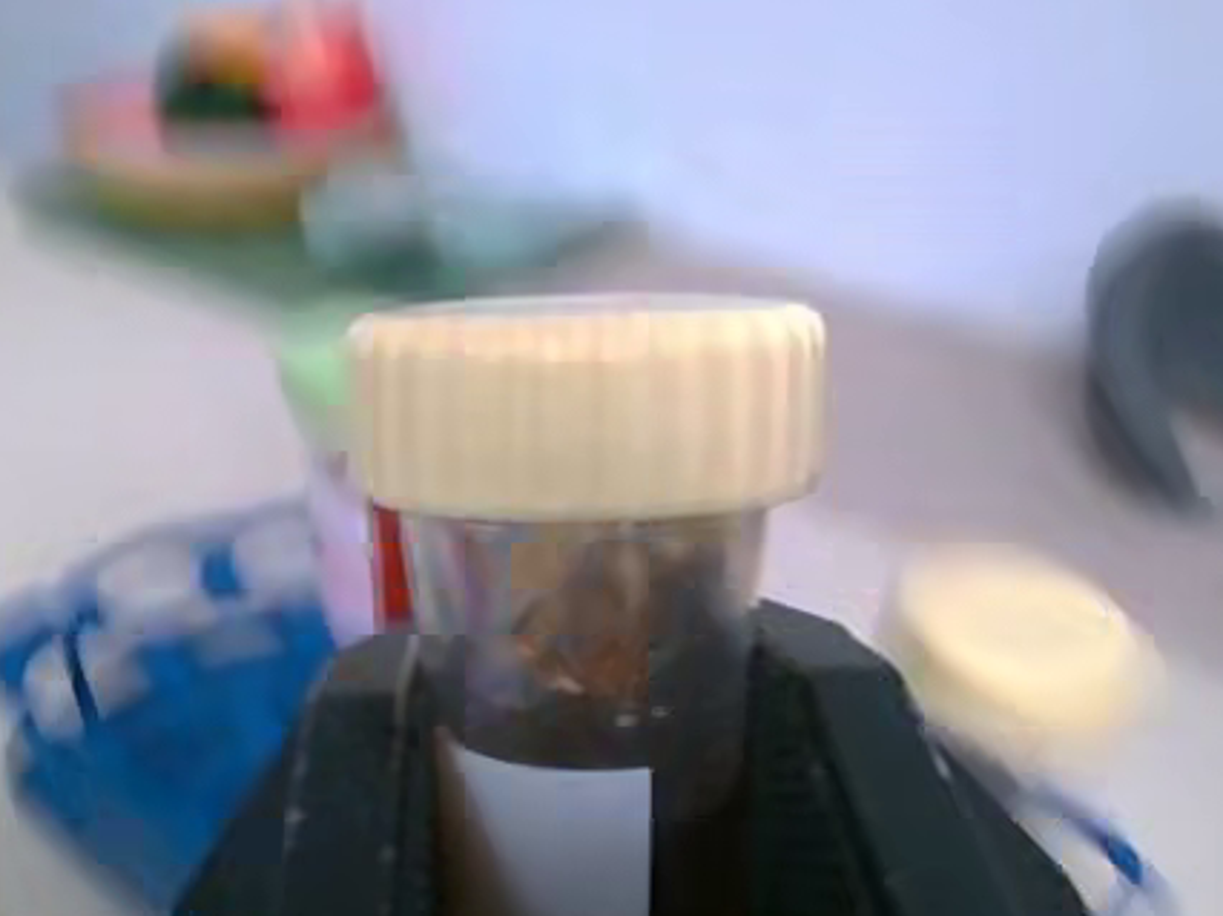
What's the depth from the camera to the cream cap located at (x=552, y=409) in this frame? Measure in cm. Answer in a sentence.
The distance between the lens and the cream cap located at (x=552, y=409) is 6.8 cm.

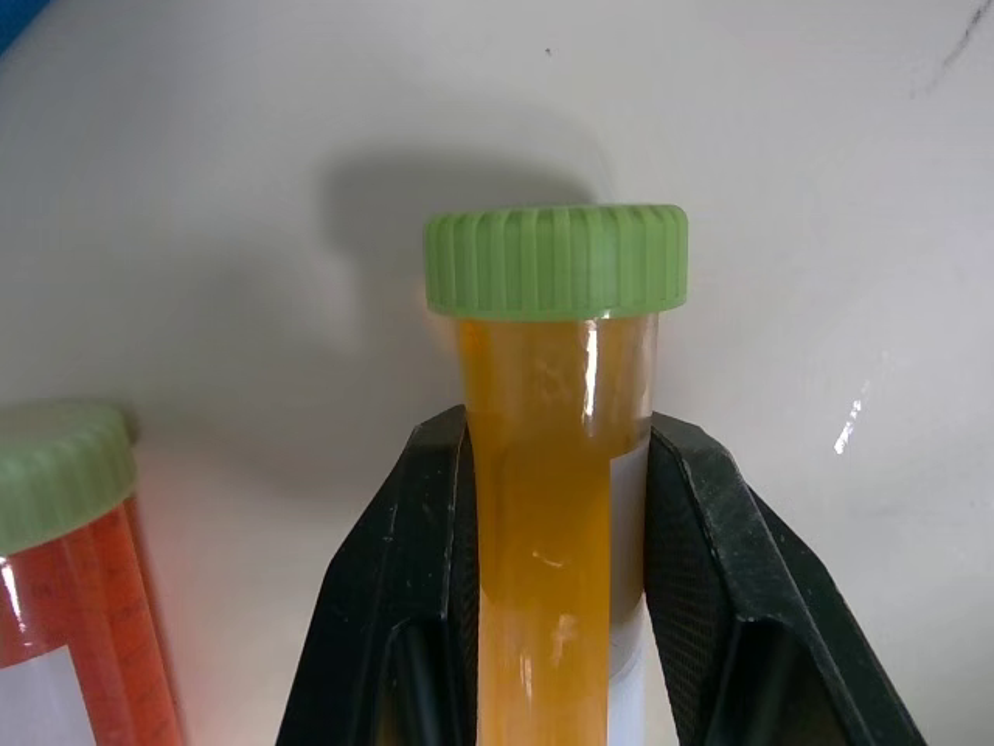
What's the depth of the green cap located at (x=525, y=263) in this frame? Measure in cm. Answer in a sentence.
The distance between the lens and the green cap located at (x=525, y=263) is 7.1 cm.

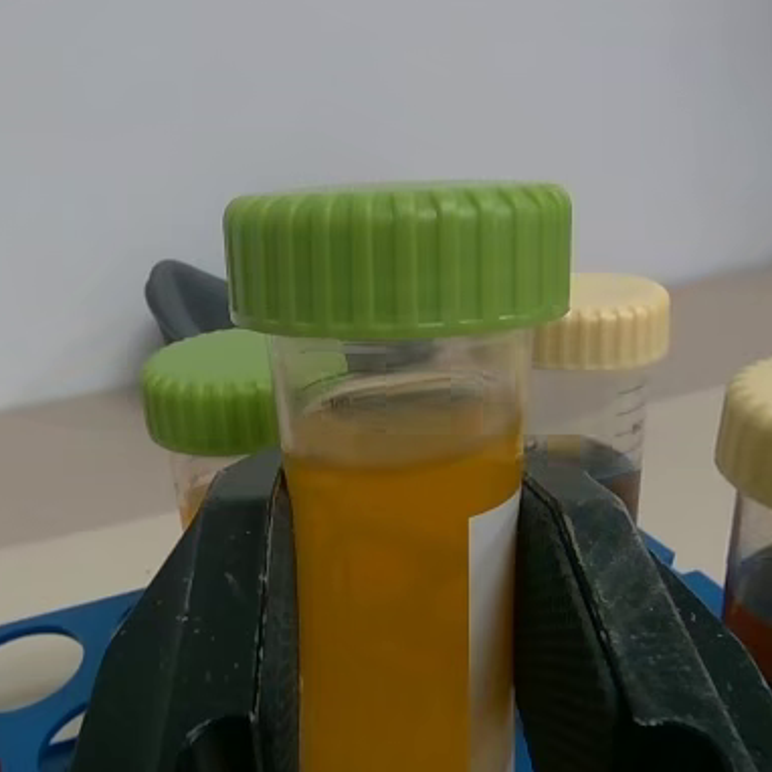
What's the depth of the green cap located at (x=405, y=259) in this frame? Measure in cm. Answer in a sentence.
The distance between the lens and the green cap located at (x=405, y=259) is 6.7 cm.

